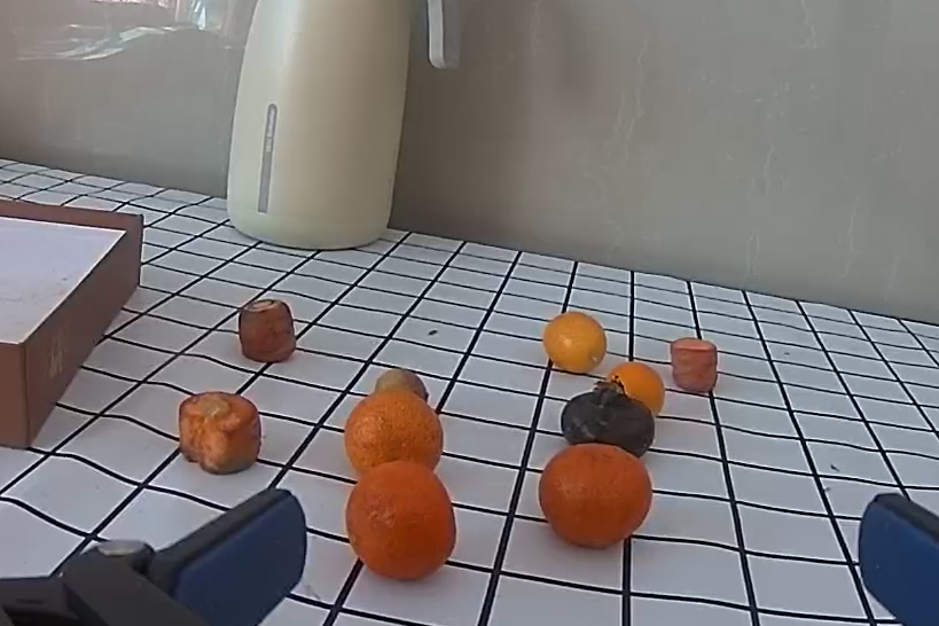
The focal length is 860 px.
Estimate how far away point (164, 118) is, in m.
0.734
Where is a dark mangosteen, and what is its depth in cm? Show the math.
Location: (608, 419)
Endpoints: (564, 406), (654, 424)
Size in pixels = √((654 - 564)² + (424 - 406)²) = 92 px
Real size ≈ 4.2 cm
Distance from the camera = focal length · real size / size in pixels = 860 · 4.2 / 92 = 39.3 cm
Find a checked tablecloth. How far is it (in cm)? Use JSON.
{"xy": [722, 585], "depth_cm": 30.7}
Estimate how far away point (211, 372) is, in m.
0.401
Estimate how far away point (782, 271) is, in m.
0.737
